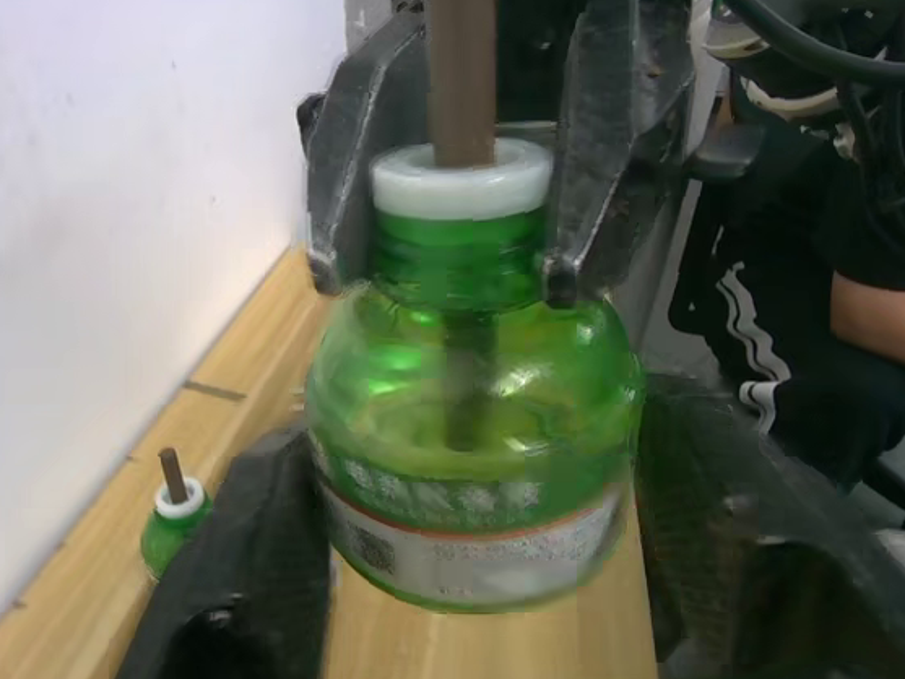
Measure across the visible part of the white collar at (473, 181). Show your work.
Real size ≈ 1.8 cm
Edges: (373, 188), (550, 176)
Size in pixels = √((550 - 373)² + (188 - 176)²) = 177 px
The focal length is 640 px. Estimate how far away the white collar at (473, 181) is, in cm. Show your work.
Distance from the camera = focal length × real size / size in pixels = 640 × 1.8 / 177 = 6.5 cm
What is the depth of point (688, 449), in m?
0.073
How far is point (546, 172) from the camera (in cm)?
6.6
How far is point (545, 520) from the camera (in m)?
0.074
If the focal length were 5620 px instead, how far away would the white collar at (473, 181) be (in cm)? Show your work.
Distance from the camera = focal length × real size / size in pixels = 5620 × 1.8 / 177 = 57.2 cm
